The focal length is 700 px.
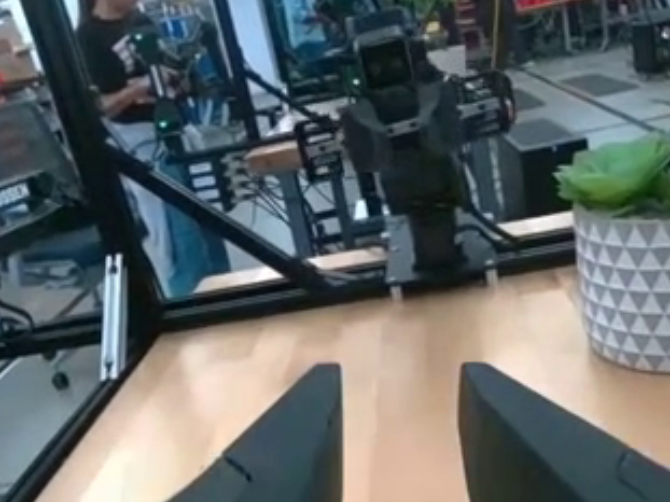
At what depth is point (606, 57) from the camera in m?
5.65

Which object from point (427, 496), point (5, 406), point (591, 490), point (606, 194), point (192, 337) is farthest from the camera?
point (5, 406)

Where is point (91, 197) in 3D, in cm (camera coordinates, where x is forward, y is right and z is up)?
(81.5, -28.0, 6.1)

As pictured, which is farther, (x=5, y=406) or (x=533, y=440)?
(x=5, y=406)

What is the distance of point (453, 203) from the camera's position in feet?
2.56

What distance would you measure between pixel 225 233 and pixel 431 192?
0.807 feet

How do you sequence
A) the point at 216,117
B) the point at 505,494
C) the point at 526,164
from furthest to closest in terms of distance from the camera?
the point at 526,164 → the point at 216,117 → the point at 505,494

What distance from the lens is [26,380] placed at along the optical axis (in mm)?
3171

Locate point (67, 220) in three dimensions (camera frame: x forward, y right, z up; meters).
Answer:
(1.007, -0.381, 0.042)

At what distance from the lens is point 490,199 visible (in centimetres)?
280.3

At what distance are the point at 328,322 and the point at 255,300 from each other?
10.6 cm

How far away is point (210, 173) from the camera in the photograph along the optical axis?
2.34 m

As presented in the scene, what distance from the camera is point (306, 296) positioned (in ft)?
2.72

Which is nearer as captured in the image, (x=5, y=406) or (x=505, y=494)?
(x=505, y=494)

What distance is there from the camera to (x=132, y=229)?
833 millimetres

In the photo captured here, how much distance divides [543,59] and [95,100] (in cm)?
556.1

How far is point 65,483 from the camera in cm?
57.7

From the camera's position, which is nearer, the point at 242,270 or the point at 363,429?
the point at 363,429

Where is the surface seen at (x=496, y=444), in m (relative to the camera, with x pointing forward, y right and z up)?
(0.091, 0.021, -0.026)

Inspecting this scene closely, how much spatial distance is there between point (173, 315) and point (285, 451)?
812 millimetres

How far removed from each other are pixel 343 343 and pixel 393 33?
0.30 meters

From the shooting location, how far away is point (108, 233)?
0.83 metres

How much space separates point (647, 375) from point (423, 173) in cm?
31.4
